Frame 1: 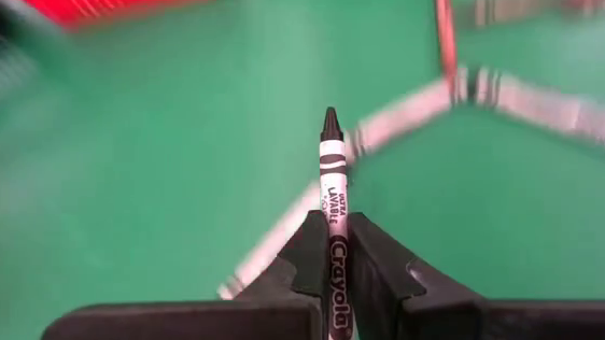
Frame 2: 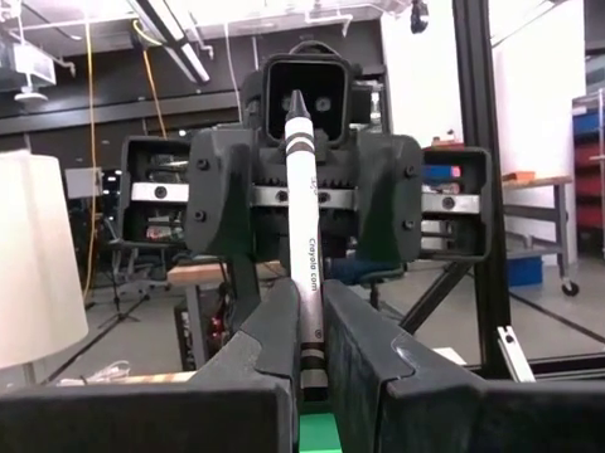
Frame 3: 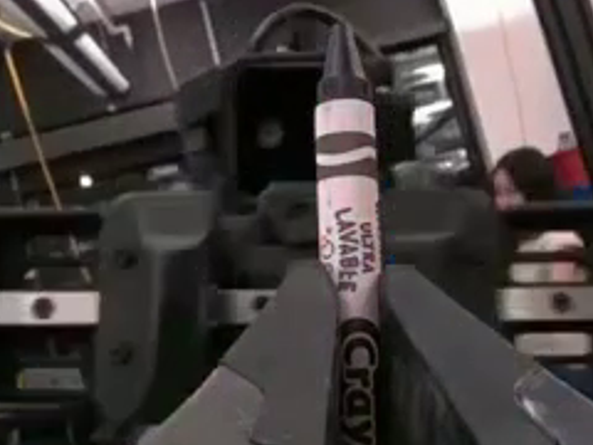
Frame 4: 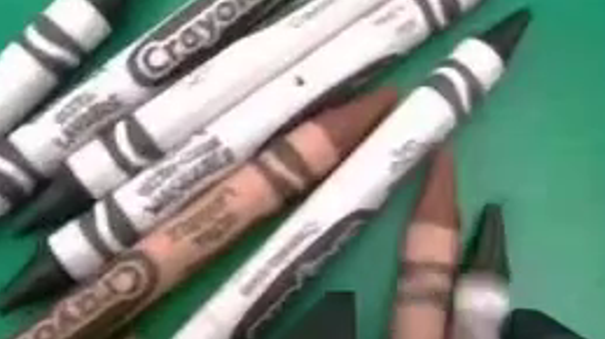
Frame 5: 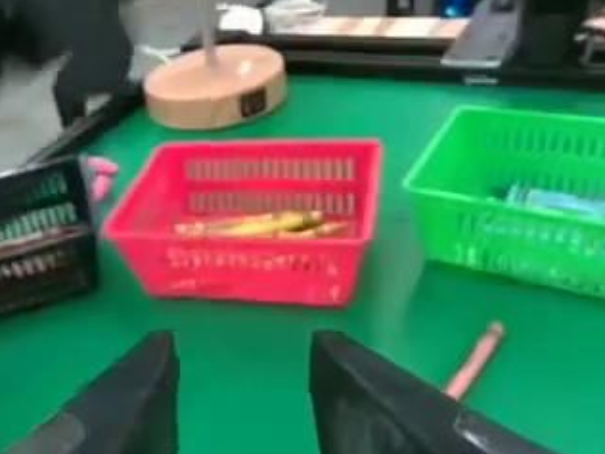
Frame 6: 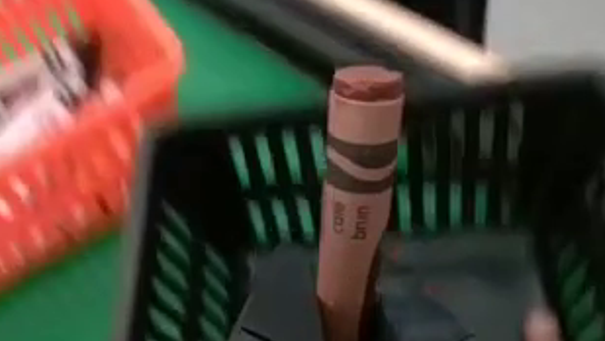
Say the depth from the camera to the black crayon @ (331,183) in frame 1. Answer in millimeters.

101

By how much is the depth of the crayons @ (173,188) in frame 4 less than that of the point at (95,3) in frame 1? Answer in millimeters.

140

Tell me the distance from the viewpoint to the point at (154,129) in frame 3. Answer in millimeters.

3849

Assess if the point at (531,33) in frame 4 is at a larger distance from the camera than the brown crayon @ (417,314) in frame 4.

Yes.

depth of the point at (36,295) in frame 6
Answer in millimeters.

200

